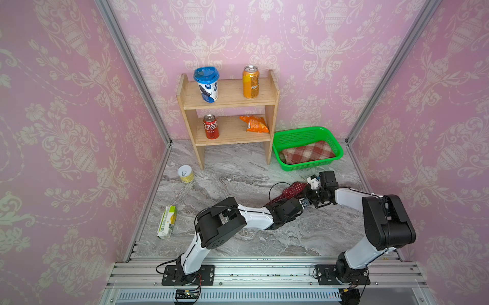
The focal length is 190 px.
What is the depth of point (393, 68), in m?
0.865
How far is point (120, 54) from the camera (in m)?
0.816
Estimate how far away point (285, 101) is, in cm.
103.9
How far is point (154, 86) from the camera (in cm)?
97.4
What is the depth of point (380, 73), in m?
0.914
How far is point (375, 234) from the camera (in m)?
0.481
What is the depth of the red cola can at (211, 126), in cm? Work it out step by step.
Physical size ≈ 12.1 cm
Opposite edges: (209, 114), (213, 139)
Apparent size = sqrt((213 - 209)^2 + (139 - 114)^2) = 25 px
Distance from the camera = focal length * physical size / apparent size = 190 * 12.1 / 25 = 92.0 cm
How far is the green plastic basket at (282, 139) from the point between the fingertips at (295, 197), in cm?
38.5
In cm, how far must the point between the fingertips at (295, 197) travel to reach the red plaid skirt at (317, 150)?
31.3
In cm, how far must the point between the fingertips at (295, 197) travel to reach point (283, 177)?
14.2
